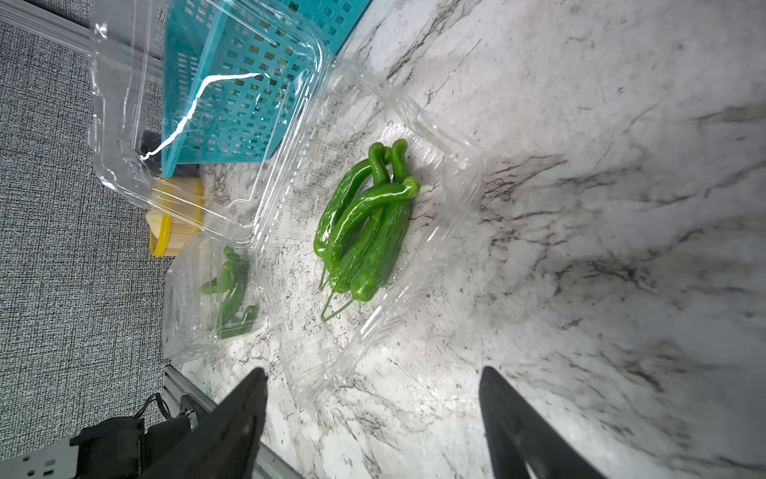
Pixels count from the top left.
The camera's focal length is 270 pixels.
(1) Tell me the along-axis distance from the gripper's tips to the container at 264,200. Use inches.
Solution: 11 inches
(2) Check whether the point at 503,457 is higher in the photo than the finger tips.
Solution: no
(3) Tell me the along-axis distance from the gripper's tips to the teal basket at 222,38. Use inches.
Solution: 7 inches
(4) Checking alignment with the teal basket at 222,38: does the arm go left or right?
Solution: left
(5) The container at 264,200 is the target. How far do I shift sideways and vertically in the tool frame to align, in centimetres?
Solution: 15 centimetres to the left and 4 centimetres down
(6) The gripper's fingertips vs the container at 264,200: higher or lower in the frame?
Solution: lower
